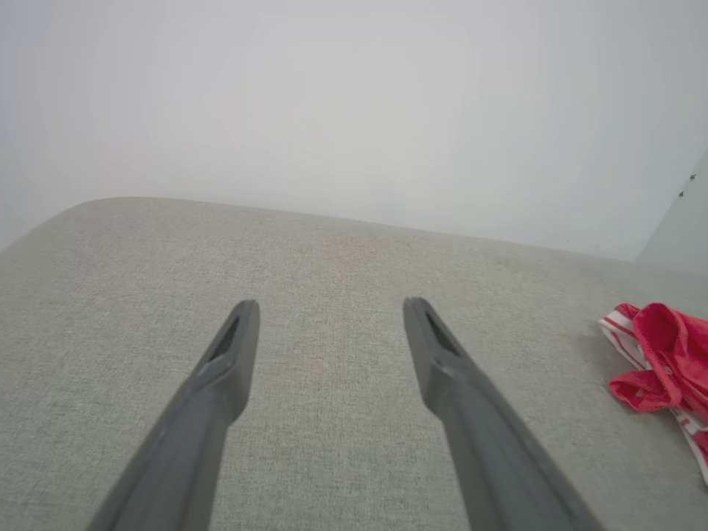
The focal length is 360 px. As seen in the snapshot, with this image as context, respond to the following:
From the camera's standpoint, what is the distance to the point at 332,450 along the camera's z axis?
224 millimetres

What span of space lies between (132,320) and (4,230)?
0.59 m

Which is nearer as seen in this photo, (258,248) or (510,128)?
(258,248)

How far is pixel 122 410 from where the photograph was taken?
0.22m

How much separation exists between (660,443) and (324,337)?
25.6 cm

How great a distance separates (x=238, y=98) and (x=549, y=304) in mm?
517

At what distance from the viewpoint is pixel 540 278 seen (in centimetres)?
43.9

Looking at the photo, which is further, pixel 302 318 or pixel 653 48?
pixel 653 48

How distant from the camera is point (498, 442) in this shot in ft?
0.21

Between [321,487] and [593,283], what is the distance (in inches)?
16.16

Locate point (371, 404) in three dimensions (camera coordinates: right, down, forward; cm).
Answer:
(1.1, 9.4, 25.3)

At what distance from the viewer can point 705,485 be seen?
25.1 cm

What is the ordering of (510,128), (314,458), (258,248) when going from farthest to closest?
(510,128) > (258,248) > (314,458)

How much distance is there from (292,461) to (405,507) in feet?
0.23

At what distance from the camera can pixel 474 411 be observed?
0.07m

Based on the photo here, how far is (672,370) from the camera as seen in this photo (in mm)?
284

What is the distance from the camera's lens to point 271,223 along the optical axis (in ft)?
1.52

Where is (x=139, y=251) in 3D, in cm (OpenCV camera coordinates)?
(-22.4, -1.5, 36.5)

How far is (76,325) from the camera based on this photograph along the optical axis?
0.27 meters

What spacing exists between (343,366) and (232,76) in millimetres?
485

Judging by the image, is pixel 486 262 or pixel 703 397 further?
pixel 486 262

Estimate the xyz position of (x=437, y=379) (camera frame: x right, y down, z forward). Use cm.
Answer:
(1.8, 2.5, 8.3)

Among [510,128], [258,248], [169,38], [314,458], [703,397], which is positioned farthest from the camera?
[510,128]
